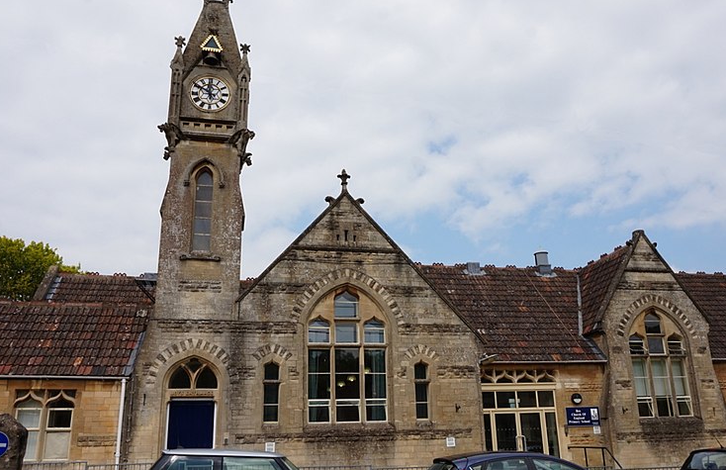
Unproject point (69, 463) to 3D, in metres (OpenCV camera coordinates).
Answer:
(-7.30, 5.69, 15.80)

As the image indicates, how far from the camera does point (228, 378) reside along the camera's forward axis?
17661 mm

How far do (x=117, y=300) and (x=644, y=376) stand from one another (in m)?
18.8

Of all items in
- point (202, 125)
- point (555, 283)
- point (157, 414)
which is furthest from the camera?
point (555, 283)

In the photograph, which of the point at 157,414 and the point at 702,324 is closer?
the point at 157,414

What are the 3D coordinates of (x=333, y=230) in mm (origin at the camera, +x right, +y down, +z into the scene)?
(-914, -153, 19813)

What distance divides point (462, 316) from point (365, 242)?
12.5 ft

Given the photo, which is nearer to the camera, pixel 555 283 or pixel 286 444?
pixel 286 444

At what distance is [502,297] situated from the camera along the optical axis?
23107 millimetres

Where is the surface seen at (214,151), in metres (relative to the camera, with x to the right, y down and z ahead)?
(-4.69, -2.61, 19.97)

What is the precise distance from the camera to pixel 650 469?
19.1 meters

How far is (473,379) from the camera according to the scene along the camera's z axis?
19230mm

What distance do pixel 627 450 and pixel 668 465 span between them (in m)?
1.54

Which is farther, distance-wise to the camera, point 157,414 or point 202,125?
point 202,125

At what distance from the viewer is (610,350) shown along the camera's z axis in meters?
20.7

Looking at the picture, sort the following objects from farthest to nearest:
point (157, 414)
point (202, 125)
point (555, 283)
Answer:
point (555, 283) → point (202, 125) → point (157, 414)

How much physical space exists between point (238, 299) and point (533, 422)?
1013 centimetres

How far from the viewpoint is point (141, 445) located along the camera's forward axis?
16620mm

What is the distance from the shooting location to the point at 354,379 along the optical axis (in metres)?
18.7

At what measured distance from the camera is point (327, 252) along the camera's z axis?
63.9 feet

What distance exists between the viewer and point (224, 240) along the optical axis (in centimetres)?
1925

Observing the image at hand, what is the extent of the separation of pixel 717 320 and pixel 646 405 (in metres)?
5.67

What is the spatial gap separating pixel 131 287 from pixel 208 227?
6.92 meters
